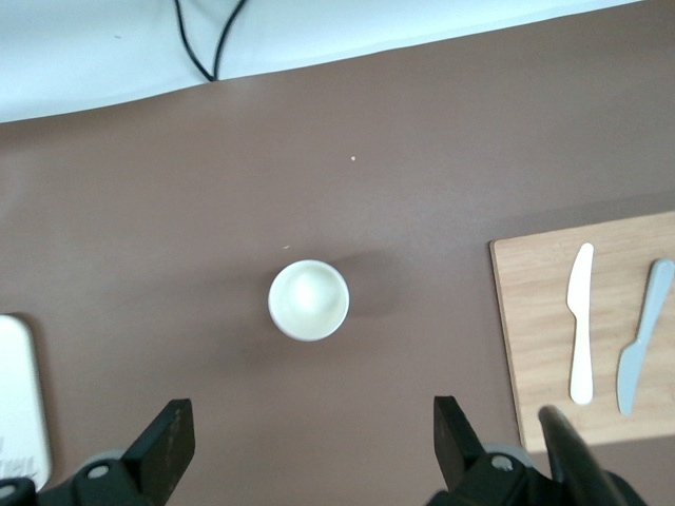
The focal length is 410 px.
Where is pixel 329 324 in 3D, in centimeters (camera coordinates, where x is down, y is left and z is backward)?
(6.8, 1.0, -40.2)

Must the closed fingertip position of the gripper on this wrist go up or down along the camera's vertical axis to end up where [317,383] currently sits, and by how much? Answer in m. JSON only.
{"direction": "down", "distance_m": 0.089}

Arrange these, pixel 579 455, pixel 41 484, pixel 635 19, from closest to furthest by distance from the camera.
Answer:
1. pixel 579 455
2. pixel 635 19
3. pixel 41 484

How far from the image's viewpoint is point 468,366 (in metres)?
0.46

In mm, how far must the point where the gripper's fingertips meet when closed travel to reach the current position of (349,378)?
319

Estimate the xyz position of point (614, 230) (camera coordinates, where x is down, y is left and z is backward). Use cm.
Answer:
(-2.6, -29.6, -43.7)

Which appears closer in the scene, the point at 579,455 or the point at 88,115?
the point at 579,455

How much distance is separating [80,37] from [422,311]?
1.703ft

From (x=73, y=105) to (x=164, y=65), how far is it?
0.396ft

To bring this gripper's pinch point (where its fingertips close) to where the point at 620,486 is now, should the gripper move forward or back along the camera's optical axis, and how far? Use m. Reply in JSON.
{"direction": "back", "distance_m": 0.071}

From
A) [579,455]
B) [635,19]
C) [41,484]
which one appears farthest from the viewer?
[41,484]

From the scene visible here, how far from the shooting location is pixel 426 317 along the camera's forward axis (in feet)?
1.52

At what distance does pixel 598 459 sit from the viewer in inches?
17.89

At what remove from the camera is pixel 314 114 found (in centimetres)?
46.8

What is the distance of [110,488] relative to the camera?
96mm

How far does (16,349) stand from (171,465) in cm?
49.1

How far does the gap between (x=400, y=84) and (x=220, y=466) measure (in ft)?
1.61

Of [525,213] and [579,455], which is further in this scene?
[525,213]

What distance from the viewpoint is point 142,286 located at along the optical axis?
48.2 centimetres

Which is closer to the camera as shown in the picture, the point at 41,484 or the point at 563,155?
the point at 563,155

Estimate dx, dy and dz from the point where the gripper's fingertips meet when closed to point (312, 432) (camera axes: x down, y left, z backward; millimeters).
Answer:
(148, 21, -310)

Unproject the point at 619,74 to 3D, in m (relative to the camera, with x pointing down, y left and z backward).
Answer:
(-0.200, -0.310, -0.448)

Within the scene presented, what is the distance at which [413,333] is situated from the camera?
466 millimetres

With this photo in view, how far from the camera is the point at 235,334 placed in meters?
0.48

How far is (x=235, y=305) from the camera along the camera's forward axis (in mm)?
477

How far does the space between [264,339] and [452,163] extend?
0.30 meters

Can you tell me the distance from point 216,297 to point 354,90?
0.29 m
